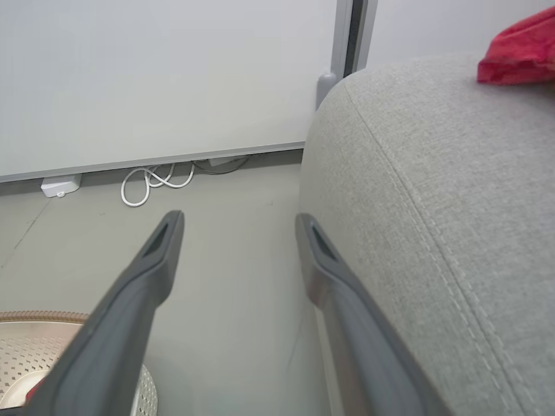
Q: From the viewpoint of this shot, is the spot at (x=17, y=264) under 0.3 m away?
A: no
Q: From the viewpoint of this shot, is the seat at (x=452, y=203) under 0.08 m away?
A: no
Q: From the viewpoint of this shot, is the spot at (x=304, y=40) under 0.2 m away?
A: no
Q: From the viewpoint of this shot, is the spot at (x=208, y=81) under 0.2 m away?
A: no
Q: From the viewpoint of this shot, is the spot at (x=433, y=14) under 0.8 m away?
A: yes
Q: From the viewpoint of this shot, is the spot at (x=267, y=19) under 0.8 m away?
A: yes
